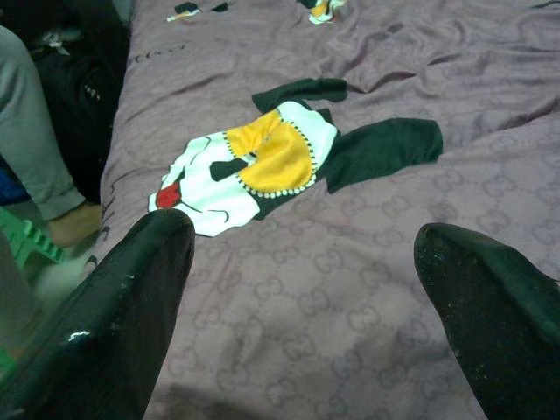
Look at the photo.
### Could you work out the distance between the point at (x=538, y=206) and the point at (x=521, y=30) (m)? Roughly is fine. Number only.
0.28

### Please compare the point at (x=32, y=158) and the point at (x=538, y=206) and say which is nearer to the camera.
point at (x=538, y=206)

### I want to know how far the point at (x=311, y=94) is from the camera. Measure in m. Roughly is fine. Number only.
0.39

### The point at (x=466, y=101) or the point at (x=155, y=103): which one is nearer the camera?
point at (x=466, y=101)

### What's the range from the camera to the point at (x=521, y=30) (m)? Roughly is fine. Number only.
0.37

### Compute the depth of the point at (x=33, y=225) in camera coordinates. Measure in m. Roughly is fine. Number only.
0.88

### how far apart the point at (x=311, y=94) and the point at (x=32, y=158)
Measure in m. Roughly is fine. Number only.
0.68

